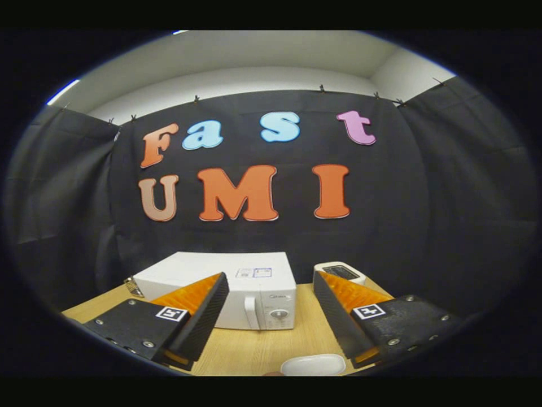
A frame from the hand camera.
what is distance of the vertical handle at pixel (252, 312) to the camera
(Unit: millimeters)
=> The depth is 341mm.
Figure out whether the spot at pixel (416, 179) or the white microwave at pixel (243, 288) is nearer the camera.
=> The white microwave at pixel (243, 288) is closest.
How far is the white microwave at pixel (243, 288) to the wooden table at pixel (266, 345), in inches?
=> Around 8.7in, point to point.
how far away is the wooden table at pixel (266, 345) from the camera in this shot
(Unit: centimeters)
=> The camera is 34.5cm from the wooden table at pixel (266, 345).
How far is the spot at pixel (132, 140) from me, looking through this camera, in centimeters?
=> Somewhere near 87.4cm.
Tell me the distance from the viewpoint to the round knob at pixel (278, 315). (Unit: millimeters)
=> The round knob at pixel (278, 315) sits about 354mm away.
